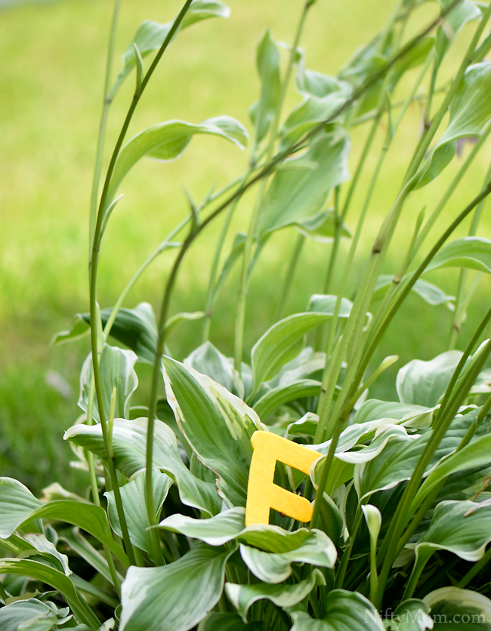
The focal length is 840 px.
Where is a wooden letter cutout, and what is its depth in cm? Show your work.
Location: (266, 478)
Opposite edges: (268, 523), (279, 436)
Size in the image = √((279 - 268)² + (523 - 436)²) = 88 px
True size ≈ 6.8 cm
Depth = focal length × true size / size in the image = 840 × 6.8 / 88 = 64.9 cm
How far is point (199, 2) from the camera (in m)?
0.814
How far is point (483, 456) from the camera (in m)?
0.605
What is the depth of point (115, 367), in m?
0.795
